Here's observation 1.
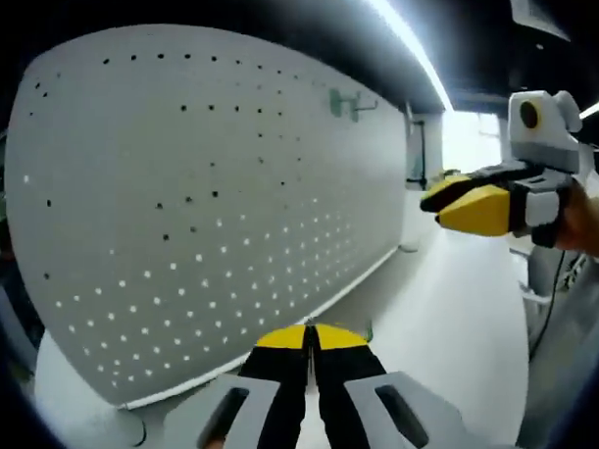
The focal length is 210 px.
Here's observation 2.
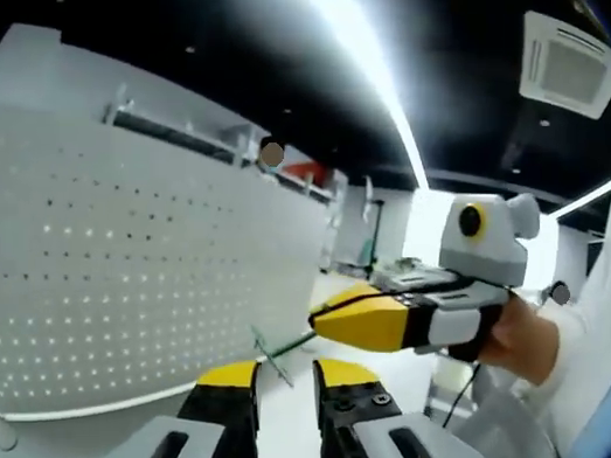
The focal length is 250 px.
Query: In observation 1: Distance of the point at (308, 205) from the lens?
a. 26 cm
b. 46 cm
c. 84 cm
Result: a. 26 cm
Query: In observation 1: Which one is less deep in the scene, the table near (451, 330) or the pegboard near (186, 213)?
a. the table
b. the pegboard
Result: b. the pegboard
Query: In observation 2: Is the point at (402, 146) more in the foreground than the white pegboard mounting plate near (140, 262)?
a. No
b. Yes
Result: a. No
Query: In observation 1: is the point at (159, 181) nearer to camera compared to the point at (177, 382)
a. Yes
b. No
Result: a. Yes
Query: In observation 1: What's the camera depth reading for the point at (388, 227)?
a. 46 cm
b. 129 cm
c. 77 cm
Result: a. 46 cm
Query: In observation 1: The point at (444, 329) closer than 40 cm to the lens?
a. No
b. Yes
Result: b. Yes
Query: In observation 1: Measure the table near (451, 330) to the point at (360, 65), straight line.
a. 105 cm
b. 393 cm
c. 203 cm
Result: b. 393 cm
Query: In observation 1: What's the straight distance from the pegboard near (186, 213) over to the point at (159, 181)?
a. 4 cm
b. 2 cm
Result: a. 4 cm
